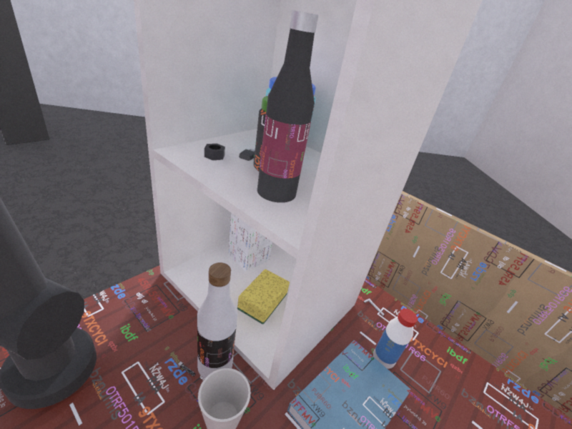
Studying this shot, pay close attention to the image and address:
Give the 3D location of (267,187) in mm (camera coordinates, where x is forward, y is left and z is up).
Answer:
(435, 26, 38)

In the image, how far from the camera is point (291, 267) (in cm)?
75.9

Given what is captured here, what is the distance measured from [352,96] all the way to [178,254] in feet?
1.825

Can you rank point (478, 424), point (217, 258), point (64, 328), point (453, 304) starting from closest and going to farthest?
point (64, 328) < point (478, 424) < point (217, 258) < point (453, 304)

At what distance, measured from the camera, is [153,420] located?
461mm

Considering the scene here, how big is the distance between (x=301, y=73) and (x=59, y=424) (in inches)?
22.88

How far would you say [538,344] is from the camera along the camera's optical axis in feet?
2.439

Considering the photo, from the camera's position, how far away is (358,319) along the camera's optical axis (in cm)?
67.6

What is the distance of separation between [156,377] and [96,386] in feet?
0.292

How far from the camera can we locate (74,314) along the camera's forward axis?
1.422 feet

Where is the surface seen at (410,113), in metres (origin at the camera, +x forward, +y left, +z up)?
(0.385, -0.155, 0.126)

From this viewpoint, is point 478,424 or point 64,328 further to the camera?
point 478,424

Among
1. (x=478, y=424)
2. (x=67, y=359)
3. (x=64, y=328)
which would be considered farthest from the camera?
(x=478, y=424)

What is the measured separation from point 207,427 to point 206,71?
564 mm

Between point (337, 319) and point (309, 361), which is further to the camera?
point (337, 319)

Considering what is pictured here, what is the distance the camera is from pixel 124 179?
2253 mm

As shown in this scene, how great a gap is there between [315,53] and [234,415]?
0.625 metres

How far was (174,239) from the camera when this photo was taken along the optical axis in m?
0.661

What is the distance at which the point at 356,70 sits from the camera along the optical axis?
24.7cm

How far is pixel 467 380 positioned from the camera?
1.955 ft

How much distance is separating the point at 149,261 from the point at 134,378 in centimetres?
122.6

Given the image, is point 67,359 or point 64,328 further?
point 67,359

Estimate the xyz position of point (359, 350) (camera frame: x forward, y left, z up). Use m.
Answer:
(0.583, -0.138, -0.257)
